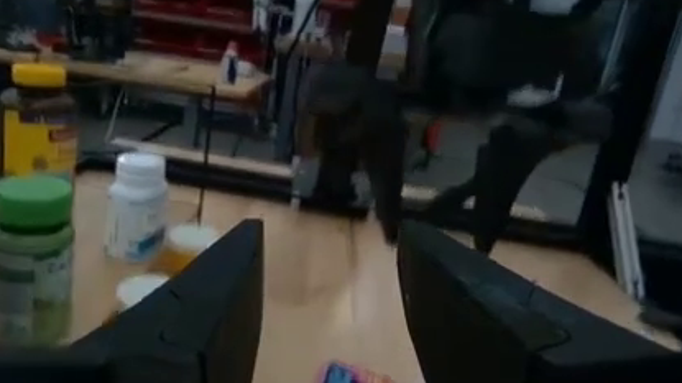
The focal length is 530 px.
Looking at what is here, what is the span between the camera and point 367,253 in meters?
0.65

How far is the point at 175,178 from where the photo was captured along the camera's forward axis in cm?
74.7

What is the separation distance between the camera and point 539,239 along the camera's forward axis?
78.2cm

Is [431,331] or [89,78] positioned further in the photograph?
[89,78]

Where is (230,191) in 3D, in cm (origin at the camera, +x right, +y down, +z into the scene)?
(-15.9, 0.0, 75.5)

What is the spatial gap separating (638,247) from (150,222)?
0.61 meters

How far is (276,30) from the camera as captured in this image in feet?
7.97

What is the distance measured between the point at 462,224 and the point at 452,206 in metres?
0.03

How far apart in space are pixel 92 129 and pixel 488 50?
140.49 inches

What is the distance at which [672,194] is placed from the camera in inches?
175.52

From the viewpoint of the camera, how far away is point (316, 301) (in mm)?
516

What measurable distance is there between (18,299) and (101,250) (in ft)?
0.47

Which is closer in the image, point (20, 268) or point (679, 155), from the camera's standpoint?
point (20, 268)

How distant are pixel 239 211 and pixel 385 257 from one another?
19.8cm

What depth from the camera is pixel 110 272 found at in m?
0.41

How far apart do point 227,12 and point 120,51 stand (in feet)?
3.14

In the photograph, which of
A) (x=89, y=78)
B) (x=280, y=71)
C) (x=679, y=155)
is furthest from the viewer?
(x=679, y=155)

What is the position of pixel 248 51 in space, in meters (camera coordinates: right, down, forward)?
(-0.487, -0.737, 2.739)

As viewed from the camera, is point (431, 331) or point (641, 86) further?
point (641, 86)

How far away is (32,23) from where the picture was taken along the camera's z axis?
2832mm

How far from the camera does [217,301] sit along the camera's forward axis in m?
0.07

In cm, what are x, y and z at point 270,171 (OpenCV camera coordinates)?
(-11.4, -3.2, 84.3)

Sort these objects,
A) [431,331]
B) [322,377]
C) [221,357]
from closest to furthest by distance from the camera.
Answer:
[221,357] → [431,331] → [322,377]
